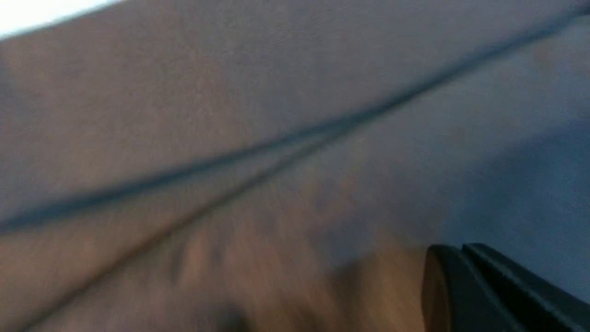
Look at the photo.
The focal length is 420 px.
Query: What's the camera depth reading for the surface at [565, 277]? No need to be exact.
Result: Approximately 139 millimetres.
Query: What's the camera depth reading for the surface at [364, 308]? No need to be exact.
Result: Approximately 132 millimetres.
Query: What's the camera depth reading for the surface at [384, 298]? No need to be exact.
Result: Approximately 133 millimetres.
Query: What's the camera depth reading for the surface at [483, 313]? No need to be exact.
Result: Approximately 86 millimetres.
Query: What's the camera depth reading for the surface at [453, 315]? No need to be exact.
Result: Approximately 90 millimetres.
